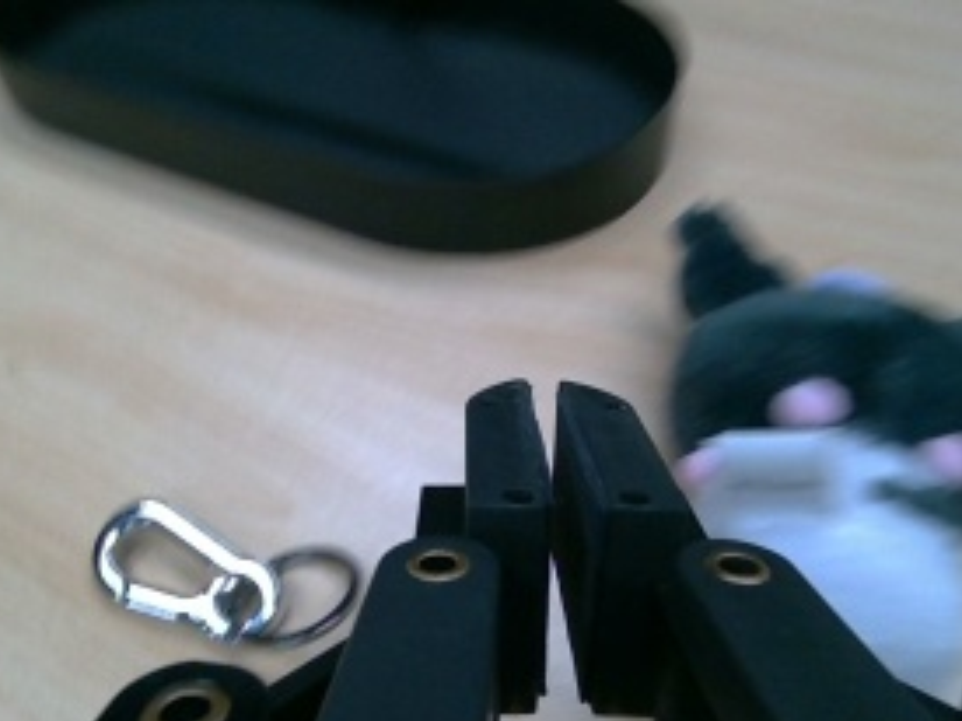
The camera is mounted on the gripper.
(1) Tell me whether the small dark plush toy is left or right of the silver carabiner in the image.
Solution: right
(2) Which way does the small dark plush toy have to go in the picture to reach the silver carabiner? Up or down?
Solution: down
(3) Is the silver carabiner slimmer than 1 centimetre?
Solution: no
